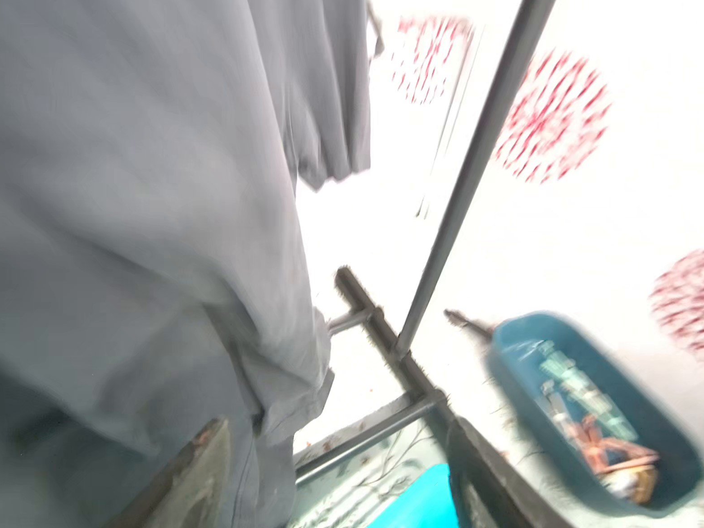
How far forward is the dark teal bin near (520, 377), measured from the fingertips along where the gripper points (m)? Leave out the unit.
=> 0.247
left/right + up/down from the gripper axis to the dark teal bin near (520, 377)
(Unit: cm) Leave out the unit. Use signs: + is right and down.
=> [24.6, 23.6]
